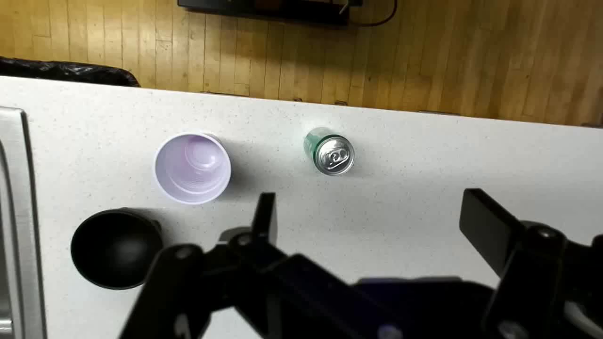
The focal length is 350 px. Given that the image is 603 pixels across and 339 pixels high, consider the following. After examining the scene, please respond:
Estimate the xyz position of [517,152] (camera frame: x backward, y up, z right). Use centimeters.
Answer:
(-61.4, 3.1, 38.0)

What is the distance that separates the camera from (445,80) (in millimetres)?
1528

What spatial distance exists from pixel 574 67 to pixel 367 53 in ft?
3.37

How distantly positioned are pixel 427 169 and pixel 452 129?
0.08 m

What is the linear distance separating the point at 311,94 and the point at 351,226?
0.94 meters

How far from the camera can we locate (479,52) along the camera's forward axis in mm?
1529

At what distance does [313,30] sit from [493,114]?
3.019ft

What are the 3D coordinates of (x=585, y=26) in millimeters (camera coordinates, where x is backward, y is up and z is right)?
(-1586, 661, 1291)

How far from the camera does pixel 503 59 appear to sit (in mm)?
1556

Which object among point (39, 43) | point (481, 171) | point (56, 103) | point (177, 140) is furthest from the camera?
point (39, 43)

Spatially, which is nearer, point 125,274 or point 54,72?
point 125,274

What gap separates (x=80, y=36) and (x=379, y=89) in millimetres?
1166

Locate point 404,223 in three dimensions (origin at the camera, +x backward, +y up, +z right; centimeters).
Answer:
(-61.7, -9.5, 18.1)

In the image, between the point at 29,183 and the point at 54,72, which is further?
the point at 54,72

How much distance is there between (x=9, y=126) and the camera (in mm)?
478

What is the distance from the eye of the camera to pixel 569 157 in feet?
2.08

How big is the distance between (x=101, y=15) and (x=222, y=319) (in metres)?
1.19

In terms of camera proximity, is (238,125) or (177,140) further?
(238,125)

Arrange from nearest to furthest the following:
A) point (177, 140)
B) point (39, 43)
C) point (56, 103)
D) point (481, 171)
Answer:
point (177, 140) < point (56, 103) < point (481, 171) < point (39, 43)

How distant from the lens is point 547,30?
156.0cm

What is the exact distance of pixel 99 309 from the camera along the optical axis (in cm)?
57.0

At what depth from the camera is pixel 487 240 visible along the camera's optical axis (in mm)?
139

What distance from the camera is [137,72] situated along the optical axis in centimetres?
131.4
